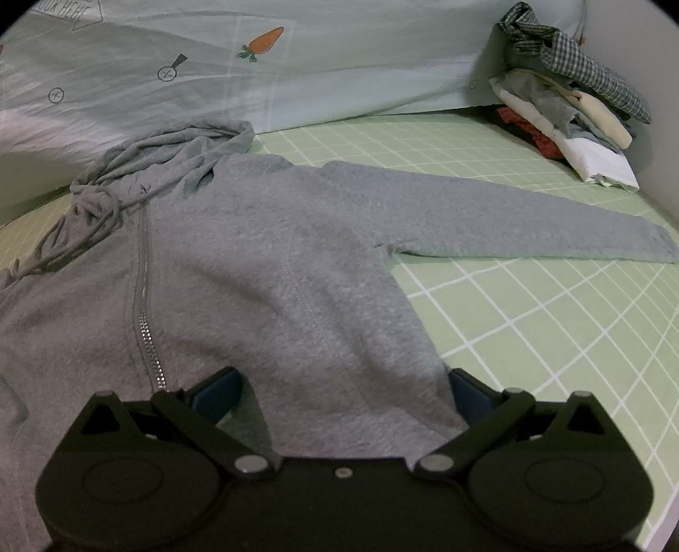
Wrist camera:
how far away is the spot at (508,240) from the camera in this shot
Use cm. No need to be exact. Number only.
25
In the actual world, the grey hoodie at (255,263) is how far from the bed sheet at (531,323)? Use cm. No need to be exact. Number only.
18
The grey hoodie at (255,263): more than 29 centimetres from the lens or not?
No
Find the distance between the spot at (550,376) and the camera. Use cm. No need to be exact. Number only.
16
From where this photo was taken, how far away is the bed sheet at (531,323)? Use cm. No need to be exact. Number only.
19
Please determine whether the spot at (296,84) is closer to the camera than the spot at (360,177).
No
